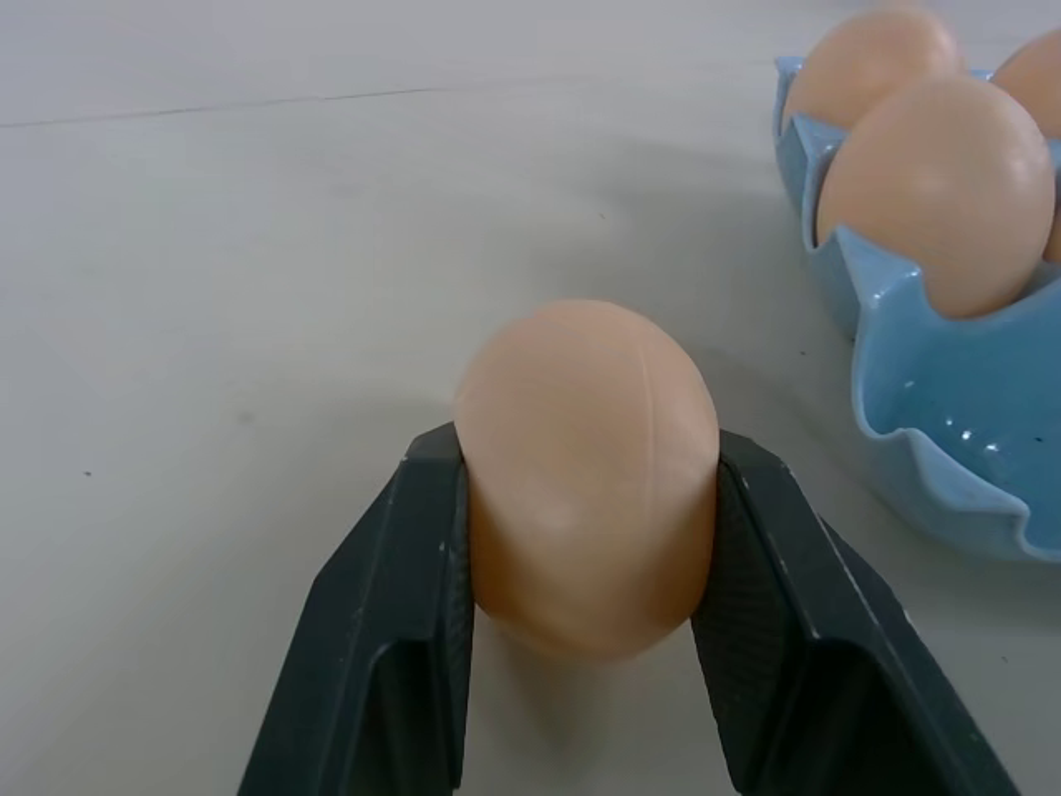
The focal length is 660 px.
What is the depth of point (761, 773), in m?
0.066
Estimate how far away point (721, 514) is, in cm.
7.6
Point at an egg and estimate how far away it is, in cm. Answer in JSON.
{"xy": [584, 413], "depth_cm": 7.6}
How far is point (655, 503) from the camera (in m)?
0.073
